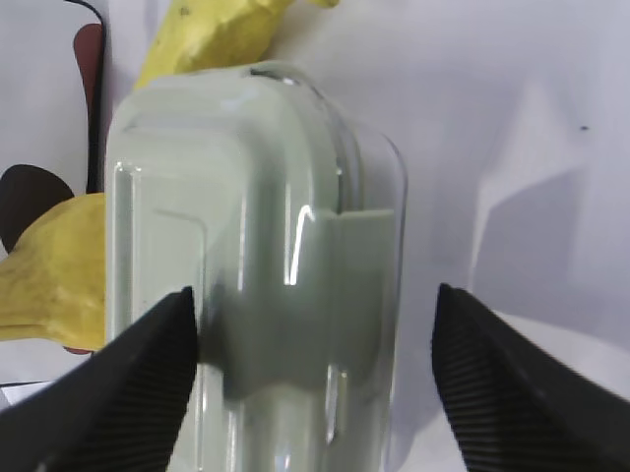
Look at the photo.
With respect to the gripper tips, the lateral displacement of the lunch box near x=256, y=247 is 12 millimeters left.
Measured from the camera, the lunch box near x=256, y=247 is 102 millimeters away.
